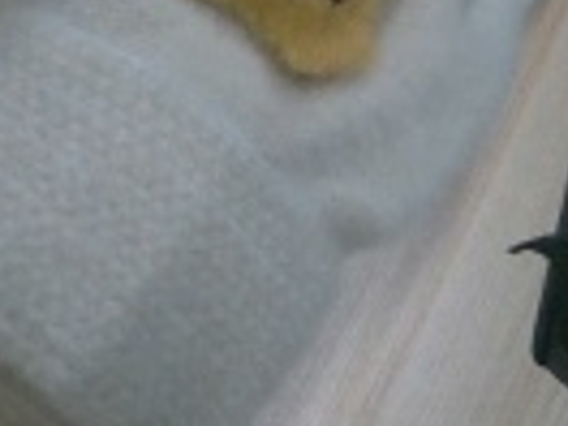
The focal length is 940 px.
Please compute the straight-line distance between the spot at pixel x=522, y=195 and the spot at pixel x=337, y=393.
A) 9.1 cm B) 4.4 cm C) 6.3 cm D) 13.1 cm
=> C
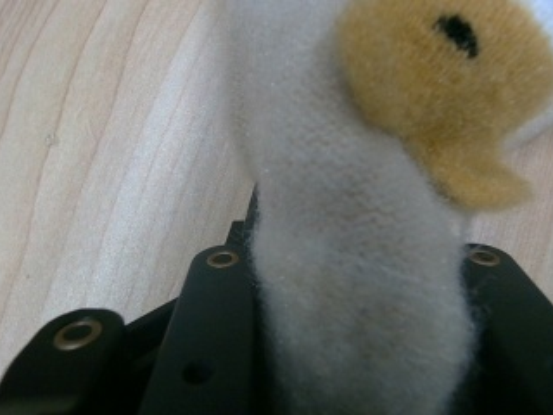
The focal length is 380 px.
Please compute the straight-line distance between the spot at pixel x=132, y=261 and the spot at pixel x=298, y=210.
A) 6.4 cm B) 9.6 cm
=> A
